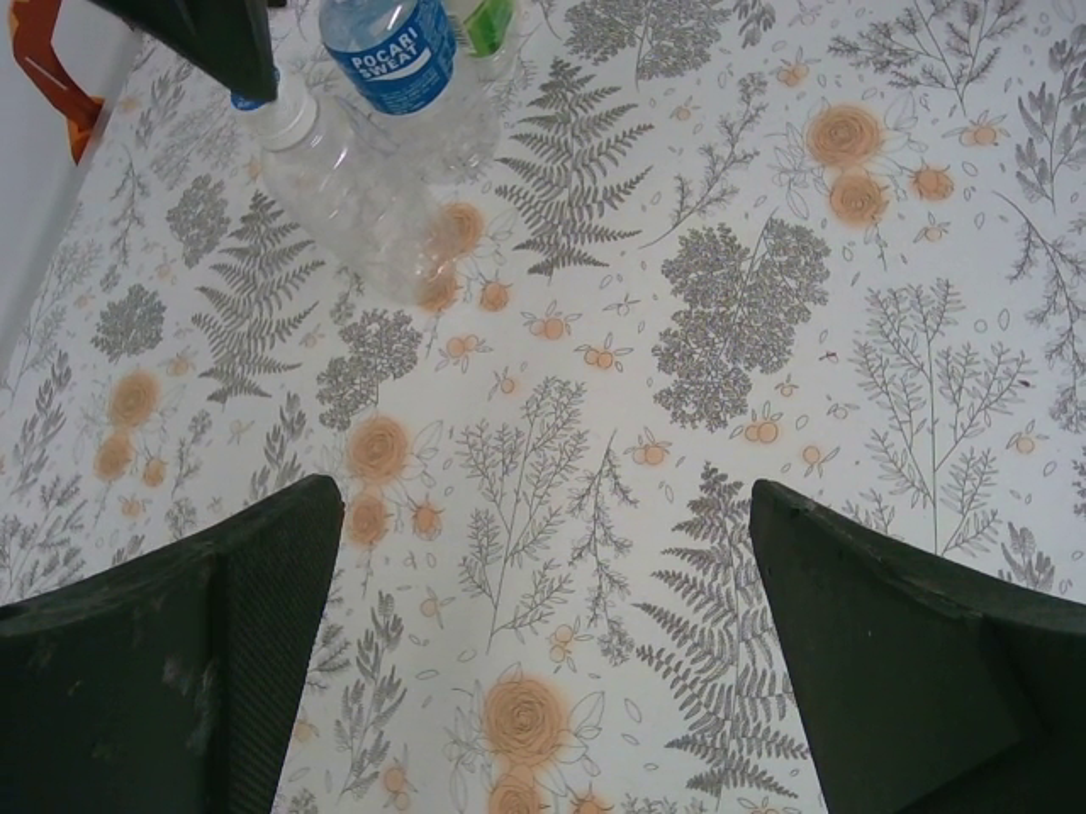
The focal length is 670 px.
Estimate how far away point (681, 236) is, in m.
0.386
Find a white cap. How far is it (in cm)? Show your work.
Pixel: (280, 122)
Edge pixels: (251, 128), (307, 91)
Span in pixels = √((307 − 251)² + (128 − 91)²) = 67 px
Physical span ≈ 2.9 cm
Distance = focal length × physical span / span in pixels = 670 × 2.9 / 67 = 29.0 cm
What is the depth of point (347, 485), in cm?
40.0
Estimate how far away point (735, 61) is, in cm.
40.6
